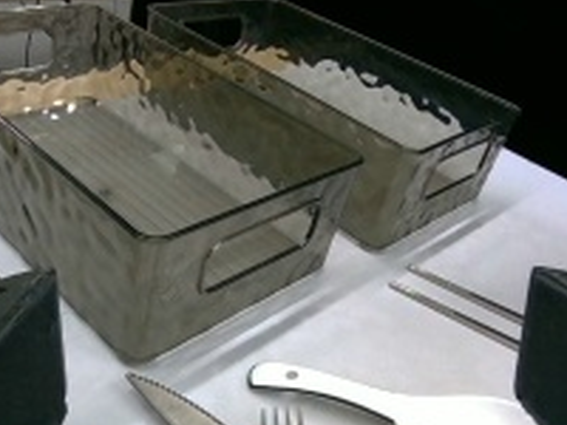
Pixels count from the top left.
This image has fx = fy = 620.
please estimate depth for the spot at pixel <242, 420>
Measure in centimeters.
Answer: ~27.0 cm
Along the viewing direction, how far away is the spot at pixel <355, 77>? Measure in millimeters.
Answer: ~560 mm
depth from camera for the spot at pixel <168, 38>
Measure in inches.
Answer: ~18.8 in
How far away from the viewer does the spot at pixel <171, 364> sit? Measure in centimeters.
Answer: ~28.9 cm
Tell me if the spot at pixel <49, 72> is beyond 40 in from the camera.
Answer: nope
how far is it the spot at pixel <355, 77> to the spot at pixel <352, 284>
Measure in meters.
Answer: ~0.248 m
